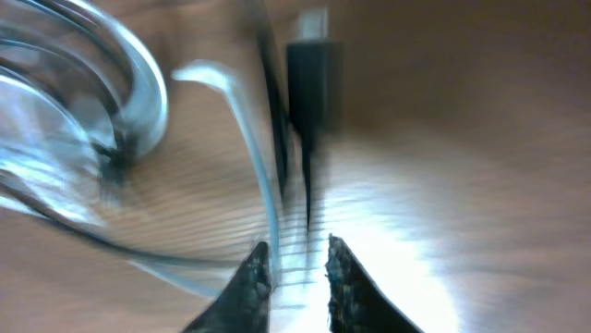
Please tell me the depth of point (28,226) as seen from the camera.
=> 20.8 centimetres.
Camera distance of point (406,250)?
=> 15.2 centimetres.
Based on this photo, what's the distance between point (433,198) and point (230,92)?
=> 11.7 centimetres.
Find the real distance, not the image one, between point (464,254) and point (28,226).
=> 27.7 centimetres.
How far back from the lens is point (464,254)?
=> 14.6 centimetres.
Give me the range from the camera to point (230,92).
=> 16.1 centimetres.
